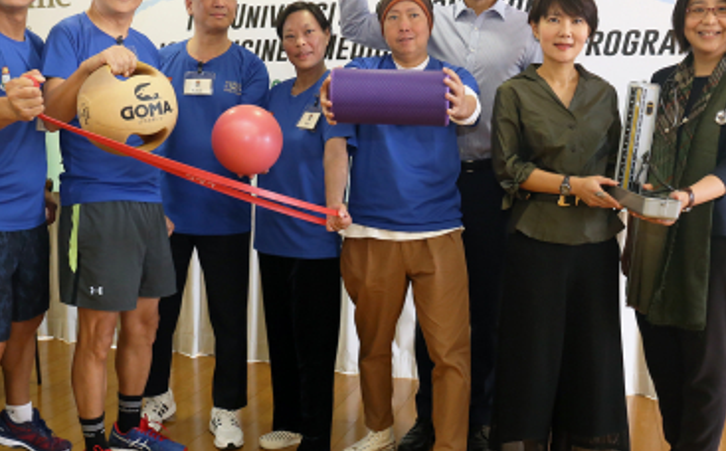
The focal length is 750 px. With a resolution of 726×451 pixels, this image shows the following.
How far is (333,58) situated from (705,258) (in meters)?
2.12

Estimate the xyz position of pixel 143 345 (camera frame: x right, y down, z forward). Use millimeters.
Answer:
(-780, 424, 2642)

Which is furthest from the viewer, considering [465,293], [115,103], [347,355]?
[347,355]

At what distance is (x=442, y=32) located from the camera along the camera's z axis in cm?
274

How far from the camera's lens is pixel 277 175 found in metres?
2.74

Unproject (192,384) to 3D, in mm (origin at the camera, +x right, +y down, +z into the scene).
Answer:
(-851, 795, 3726)

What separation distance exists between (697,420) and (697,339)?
0.88ft

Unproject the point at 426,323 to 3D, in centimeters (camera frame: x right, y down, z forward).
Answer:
(21, 32, 244)

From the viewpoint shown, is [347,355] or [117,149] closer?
[117,149]

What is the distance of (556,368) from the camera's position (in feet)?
7.70

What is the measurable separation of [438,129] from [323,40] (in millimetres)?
595

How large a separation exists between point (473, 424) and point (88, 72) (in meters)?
1.83

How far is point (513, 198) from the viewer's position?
242cm

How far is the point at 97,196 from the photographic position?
2.31 meters

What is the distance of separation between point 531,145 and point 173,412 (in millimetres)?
1910

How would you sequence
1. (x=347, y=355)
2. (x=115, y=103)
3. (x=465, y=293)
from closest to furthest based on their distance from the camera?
(x=115, y=103), (x=465, y=293), (x=347, y=355)

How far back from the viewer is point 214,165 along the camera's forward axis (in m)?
2.74

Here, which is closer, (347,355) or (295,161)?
(295,161)

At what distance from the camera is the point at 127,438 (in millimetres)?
2762

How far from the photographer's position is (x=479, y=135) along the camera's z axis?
8.62ft

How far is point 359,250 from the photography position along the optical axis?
2455 millimetres

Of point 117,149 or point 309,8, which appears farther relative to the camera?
point 309,8

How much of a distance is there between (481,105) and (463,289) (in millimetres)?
666
